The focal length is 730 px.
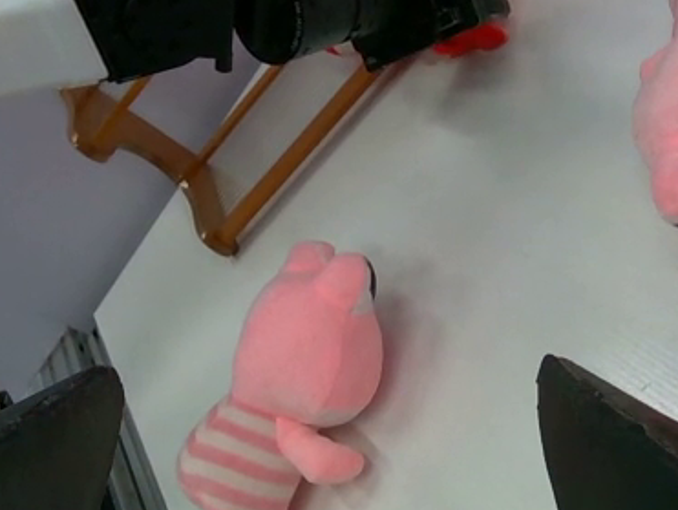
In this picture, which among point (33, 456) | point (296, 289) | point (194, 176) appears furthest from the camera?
point (194, 176)

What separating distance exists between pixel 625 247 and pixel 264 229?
37.1cm

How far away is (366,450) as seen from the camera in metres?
0.442

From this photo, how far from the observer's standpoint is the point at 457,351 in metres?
0.427

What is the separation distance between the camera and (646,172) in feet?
1.286

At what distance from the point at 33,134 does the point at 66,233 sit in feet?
0.406

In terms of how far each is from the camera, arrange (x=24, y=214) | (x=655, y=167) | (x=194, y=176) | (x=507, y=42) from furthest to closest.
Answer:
(x=24, y=214) → (x=194, y=176) → (x=507, y=42) → (x=655, y=167)

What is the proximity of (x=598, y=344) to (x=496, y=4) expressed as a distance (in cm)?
24.5

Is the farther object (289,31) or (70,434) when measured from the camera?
(289,31)

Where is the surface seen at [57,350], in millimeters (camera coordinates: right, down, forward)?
(-356, 121, 916)

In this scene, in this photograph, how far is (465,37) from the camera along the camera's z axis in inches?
21.43

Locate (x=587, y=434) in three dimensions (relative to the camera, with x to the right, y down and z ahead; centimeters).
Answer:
(4.0, 2.9, 11.5)

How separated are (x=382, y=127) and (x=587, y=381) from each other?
1.660ft

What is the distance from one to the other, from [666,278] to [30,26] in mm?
340

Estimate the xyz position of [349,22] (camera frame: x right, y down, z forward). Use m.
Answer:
(0.007, -0.134, 0.423)

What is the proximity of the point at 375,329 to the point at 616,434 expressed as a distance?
331 mm

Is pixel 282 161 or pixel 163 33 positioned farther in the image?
pixel 282 161

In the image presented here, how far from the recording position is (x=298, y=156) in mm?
666

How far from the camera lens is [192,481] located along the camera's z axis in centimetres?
43.5

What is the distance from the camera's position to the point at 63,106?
0.824 meters

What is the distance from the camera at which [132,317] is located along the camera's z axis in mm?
797

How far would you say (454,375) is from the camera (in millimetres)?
420
